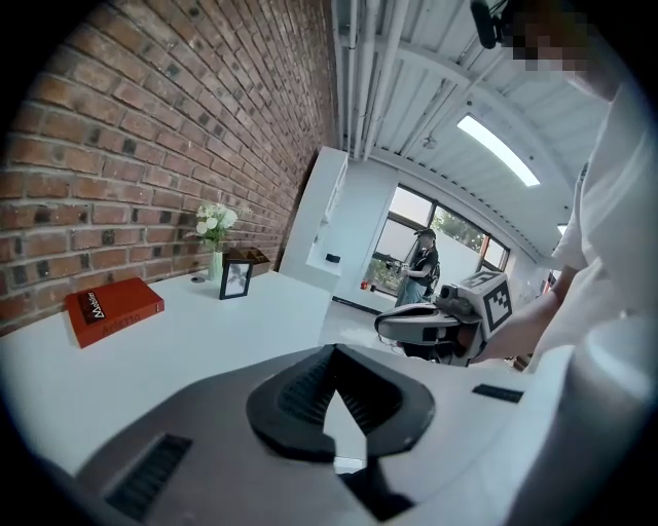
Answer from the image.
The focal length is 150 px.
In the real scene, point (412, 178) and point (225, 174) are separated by 3.004 m, point to point.
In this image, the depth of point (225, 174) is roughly 0.535 m.
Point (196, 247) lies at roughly 0.537 m from the camera.
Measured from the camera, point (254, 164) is 0.680 m away.
